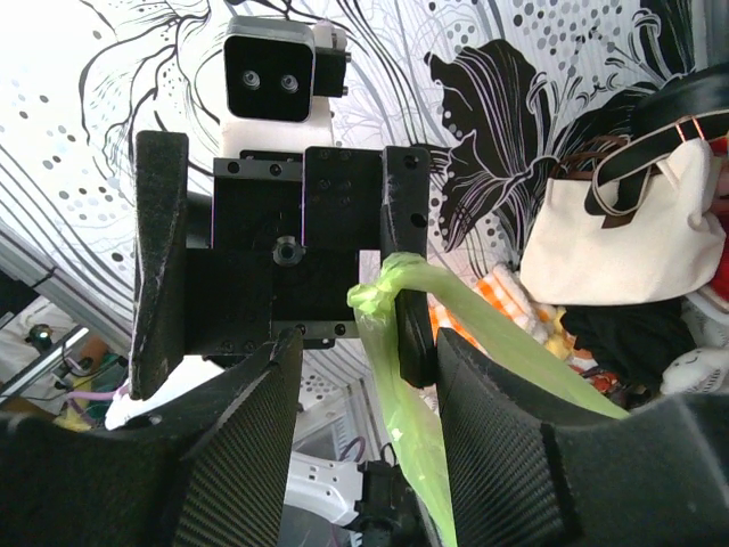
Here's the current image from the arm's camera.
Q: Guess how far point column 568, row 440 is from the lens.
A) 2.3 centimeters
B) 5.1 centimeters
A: B)
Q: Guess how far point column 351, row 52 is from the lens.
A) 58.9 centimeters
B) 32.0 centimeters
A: A)
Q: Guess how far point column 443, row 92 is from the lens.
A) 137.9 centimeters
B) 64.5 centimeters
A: B)
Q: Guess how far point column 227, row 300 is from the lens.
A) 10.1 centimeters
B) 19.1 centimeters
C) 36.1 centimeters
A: B)
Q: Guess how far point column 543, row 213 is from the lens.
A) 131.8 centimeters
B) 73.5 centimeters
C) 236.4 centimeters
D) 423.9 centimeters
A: B)
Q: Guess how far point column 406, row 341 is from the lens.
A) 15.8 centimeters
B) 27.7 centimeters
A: A)
